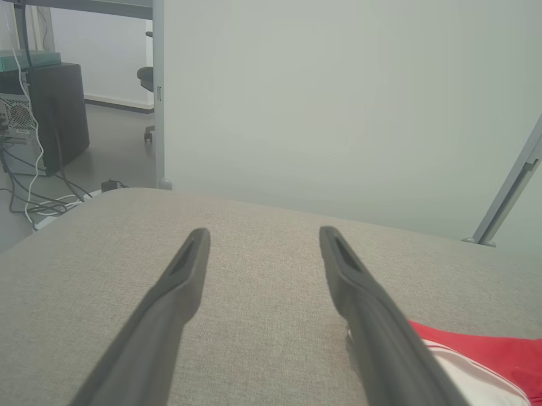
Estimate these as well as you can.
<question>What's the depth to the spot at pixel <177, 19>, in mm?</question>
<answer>Around 723 mm.</answer>
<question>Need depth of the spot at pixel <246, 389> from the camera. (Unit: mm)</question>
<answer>I'd estimate 218 mm.</answer>
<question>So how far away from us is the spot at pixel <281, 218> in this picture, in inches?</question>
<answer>Roughly 19.1 in from the viewpoint.</answer>
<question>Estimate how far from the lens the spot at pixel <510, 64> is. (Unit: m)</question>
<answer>Maybe 0.646 m.</answer>
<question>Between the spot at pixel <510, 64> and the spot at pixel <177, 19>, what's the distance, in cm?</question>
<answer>82.9 cm</answer>
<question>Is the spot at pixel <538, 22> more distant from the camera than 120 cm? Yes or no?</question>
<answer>No.</answer>
